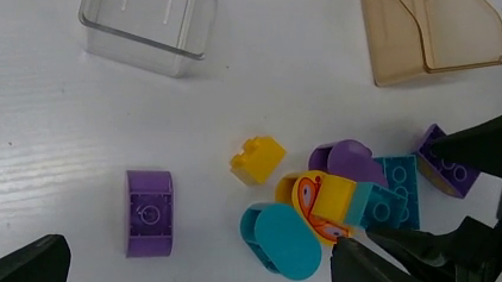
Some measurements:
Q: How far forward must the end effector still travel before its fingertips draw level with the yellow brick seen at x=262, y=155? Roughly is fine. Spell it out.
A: One hundred fifty-six millimetres
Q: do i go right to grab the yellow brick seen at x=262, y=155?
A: Yep
